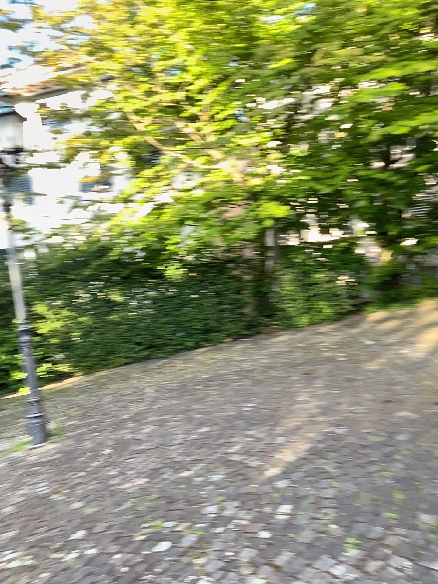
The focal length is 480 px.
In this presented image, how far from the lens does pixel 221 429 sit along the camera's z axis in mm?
4250

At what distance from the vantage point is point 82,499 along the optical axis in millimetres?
3264

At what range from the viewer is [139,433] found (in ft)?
15.0

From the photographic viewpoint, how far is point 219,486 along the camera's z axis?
306 centimetres

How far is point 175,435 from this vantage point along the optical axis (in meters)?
4.29

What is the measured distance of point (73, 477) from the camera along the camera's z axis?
3762 mm

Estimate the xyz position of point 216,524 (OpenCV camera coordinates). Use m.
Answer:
(-0.01, 1.27, 2.58)

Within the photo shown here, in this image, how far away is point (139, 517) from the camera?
2.83 metres

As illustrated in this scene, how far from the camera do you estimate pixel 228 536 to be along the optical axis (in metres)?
2.45

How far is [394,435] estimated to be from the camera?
326 centimetres

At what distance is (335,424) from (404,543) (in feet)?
5.32

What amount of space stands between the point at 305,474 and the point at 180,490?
2.65ft

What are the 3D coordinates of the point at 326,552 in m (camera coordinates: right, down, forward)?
(0.48, 1.18, 2.14)

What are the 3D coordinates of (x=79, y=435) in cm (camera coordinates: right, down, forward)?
(-142, 154, 498)

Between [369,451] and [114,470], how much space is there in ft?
6.26
